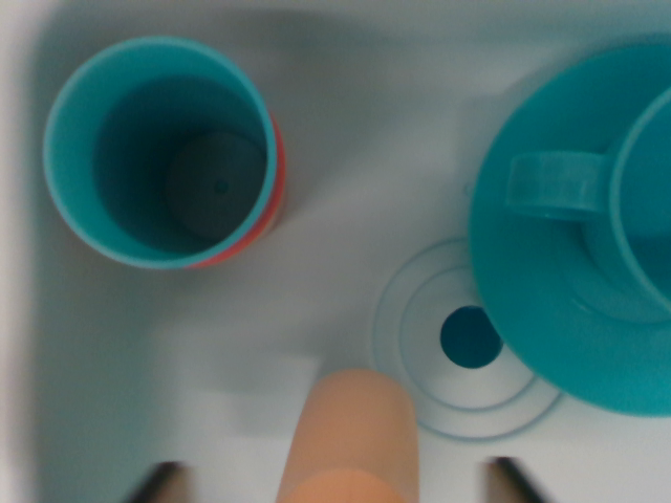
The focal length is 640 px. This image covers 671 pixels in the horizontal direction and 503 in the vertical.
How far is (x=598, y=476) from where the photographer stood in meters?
0.186

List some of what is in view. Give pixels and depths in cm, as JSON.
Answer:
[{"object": "pale white sink", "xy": [346, 136], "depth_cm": 18.2}, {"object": "teal plate", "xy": [524, 305], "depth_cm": 17.6}, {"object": "drain", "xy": [471, 336], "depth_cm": 18.7}, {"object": "teal mug", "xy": [640, 199], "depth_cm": 17.8}, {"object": "teal cup", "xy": [163, 152], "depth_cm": 15.9}]

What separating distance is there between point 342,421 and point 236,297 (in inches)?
2.31

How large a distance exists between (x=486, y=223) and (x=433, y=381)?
0.049m

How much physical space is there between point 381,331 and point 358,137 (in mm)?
56

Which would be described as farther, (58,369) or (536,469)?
(536,469)

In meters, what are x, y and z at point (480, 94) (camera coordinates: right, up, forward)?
(0.040, 0.046, 0.183)

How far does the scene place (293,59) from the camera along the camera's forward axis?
17.7cm

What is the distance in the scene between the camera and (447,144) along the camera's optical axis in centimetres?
18.3

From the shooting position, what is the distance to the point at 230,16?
154 millimetres

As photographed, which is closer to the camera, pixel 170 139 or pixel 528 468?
pixel 170 139

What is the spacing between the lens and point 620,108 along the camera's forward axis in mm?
173

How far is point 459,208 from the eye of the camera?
184mm

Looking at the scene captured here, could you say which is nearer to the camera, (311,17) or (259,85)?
(311,17)

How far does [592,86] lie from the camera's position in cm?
17.4

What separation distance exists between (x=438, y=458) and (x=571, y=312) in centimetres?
5.6

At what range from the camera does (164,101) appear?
14.0 centimetres

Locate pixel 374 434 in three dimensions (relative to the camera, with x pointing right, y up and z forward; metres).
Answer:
(0.007, -0.036, 0.130)
